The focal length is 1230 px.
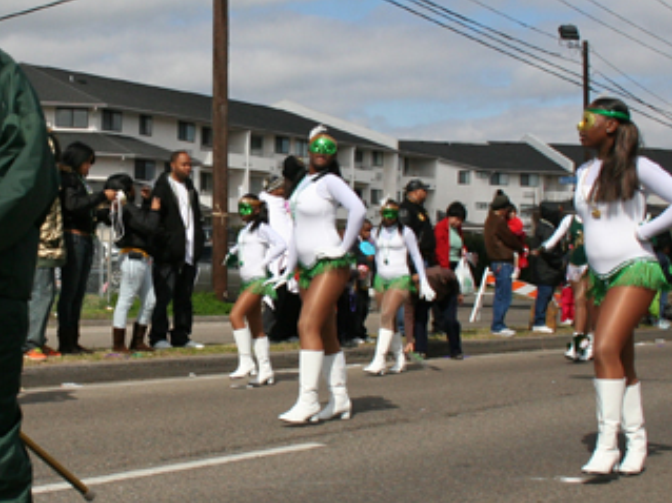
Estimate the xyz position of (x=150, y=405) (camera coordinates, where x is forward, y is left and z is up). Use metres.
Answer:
(9.74, 1.48, -1.23)

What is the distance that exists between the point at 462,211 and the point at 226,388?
310 inches

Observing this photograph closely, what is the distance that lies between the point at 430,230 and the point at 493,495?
9.70 m

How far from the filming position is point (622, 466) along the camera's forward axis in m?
7.29

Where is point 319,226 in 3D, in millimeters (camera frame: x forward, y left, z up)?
(8875, 127, 182)

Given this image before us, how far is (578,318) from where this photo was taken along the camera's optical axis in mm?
15366

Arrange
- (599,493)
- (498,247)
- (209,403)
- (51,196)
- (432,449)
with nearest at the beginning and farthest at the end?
(51,196), (599,493), (432,449), (209,403), (498,247)

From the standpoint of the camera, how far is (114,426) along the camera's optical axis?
8.47 meters

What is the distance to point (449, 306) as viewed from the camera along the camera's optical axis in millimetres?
15802

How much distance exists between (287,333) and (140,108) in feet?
168

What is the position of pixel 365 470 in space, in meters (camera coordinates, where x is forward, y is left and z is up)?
(7.13, -0.16, -1.25)

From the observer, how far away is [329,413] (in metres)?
9.18

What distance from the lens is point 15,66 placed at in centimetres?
336

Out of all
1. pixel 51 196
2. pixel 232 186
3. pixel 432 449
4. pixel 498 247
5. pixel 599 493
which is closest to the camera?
pixel 51 196

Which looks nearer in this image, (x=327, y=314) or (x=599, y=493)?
(x=599, y=493)

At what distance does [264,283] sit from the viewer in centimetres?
1096

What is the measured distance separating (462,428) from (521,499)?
8.93 ft

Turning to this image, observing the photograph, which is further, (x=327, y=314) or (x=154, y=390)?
(x=154, y=390)

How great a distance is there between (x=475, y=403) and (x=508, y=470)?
11.4 feet

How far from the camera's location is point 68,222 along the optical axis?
39.4 ft

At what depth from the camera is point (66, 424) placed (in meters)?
8.49

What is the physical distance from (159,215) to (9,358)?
9.77 m
